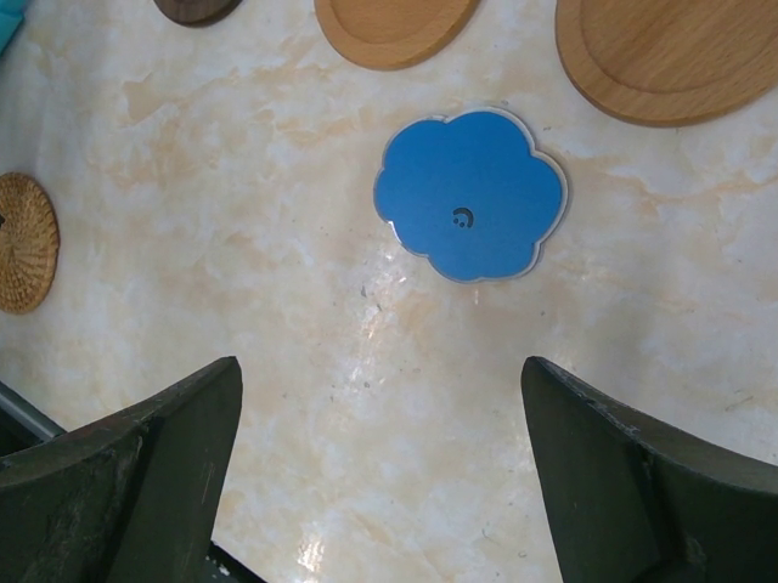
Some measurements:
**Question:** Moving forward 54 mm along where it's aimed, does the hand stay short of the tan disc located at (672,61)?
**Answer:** yes

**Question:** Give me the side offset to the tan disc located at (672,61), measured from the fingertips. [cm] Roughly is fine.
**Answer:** right by 11

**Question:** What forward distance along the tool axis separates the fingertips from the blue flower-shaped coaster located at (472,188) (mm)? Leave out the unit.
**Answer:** 104

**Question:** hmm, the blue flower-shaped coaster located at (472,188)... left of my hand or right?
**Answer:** right

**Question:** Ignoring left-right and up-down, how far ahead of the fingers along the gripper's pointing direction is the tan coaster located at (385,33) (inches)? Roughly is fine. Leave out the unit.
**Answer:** 7

